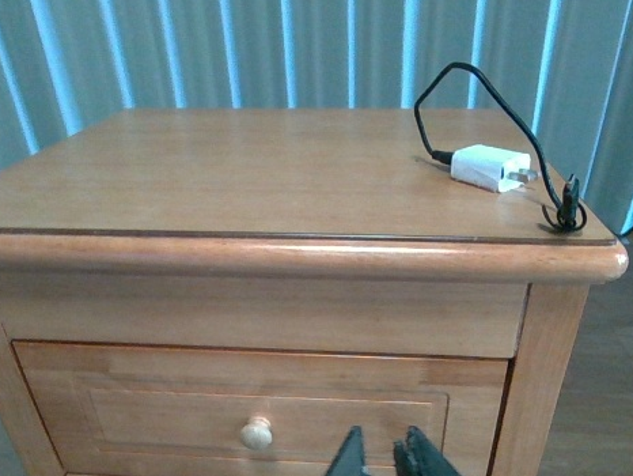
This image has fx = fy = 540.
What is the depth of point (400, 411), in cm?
40.9
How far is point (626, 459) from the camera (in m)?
0.82
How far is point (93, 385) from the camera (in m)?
0.42
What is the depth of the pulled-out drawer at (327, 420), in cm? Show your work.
True size: about 36.7 cm
Edge pixels: (38, 410), (493, 427)
Size in the image = sqrt((493 - 38)^2 + (427 - 410)^2) = 455 px
Distance from the camera = focal length * true size / size in the image = 540 * 36.7 / 455 = 43.6 cm
